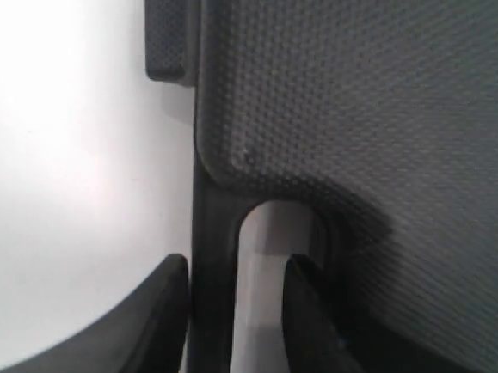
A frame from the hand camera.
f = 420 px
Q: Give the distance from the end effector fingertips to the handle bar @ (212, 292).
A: 11 mm
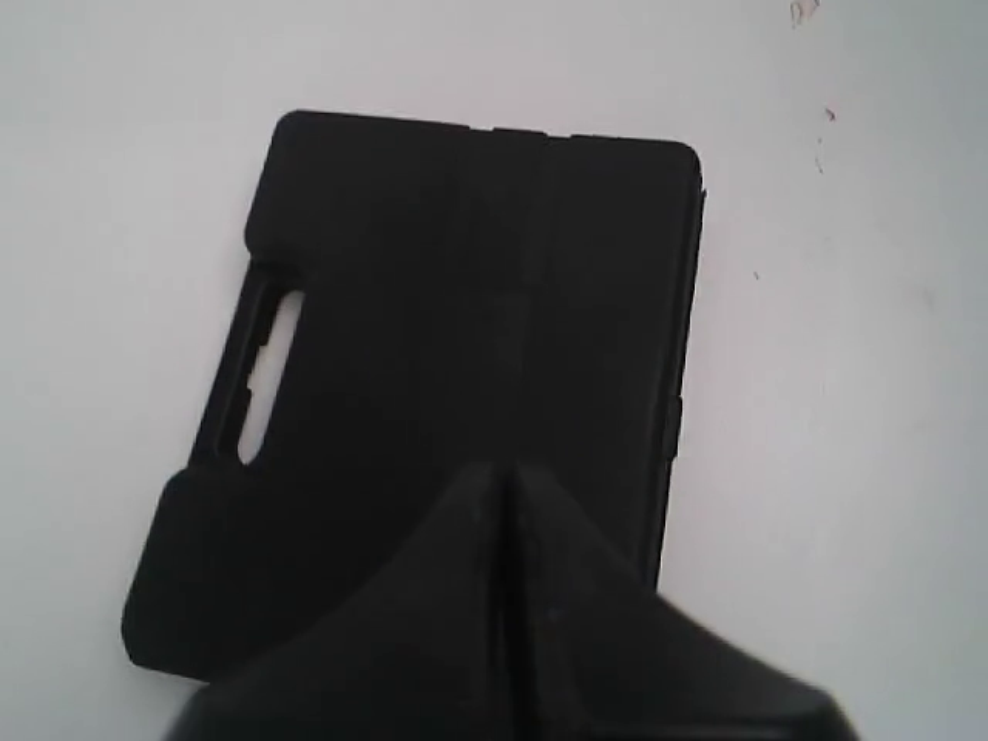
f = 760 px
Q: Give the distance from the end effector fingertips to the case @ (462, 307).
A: 228 mm
